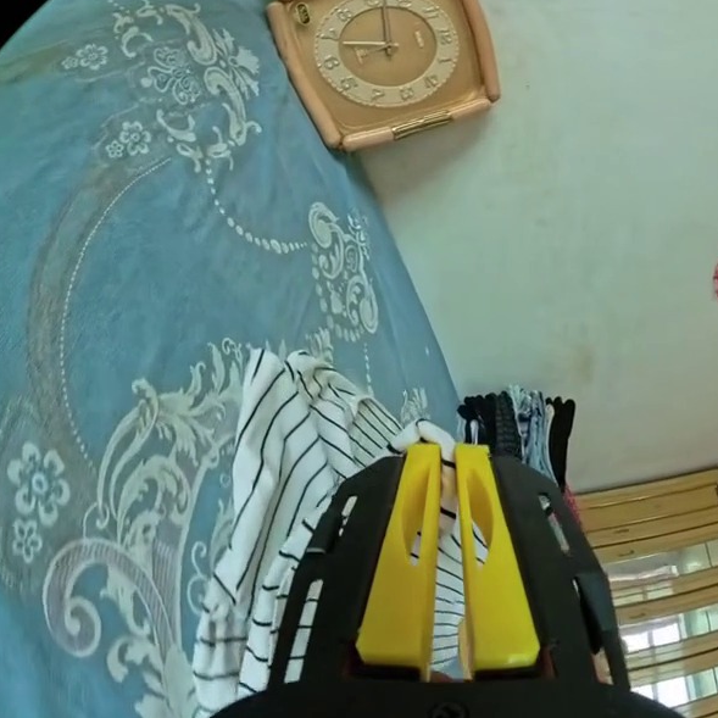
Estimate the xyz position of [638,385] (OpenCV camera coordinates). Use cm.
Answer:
(113.1, 4.0, 110.7)

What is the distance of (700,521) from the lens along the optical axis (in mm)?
1178

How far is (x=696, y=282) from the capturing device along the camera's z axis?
762 millimetres

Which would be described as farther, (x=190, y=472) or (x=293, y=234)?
(x=293, y=234)

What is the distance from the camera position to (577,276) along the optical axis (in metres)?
0.892

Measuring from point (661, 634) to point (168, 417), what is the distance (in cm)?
234.9

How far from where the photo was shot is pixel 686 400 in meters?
1.084

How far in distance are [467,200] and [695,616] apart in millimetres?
2344

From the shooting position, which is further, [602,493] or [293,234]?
[602,493]

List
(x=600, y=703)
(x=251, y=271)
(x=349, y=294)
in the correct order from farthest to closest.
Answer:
1. (x=349, y=294)
2. (x=251, y=271)
3. (x=600, y=703)

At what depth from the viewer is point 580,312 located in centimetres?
96.8

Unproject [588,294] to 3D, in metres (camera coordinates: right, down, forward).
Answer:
(0.686, -0.244, 0.921)

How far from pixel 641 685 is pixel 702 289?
6.744 feet

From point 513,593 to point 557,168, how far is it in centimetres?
96.2

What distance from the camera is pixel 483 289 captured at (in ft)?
3.260

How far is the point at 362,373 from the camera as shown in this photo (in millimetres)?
583

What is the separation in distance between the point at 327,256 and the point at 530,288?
68.4 cm

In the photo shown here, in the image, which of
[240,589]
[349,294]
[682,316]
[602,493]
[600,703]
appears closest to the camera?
[600,703]

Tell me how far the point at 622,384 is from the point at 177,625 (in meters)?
1.528

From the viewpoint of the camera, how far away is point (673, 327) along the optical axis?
89.1cm

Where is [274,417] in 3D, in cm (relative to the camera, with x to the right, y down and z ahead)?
(-7.7, 4.9, 30.9)

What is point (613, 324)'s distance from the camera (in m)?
0.965

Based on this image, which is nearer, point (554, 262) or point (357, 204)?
point (357, 204)
